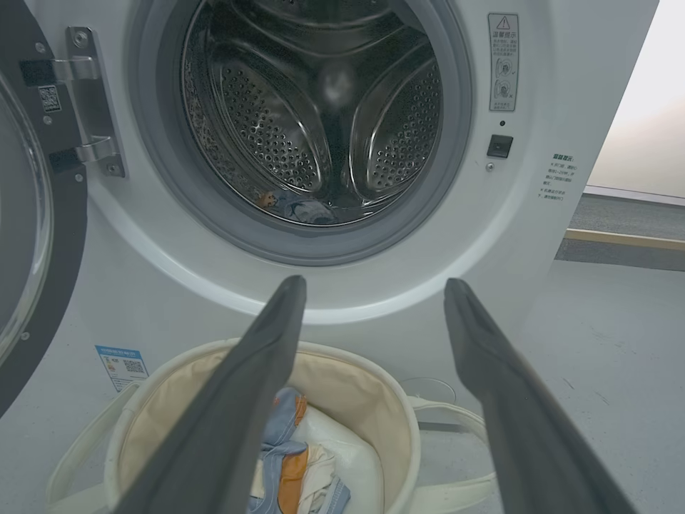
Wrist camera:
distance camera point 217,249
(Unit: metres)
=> 0.455 metres
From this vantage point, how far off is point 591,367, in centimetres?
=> 74.2 centimetres
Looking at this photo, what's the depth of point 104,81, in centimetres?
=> 34.9 centimetres
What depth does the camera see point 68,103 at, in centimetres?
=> 32.8 centimetres
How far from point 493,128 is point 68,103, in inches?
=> 15.7 inches
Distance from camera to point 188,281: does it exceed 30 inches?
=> No
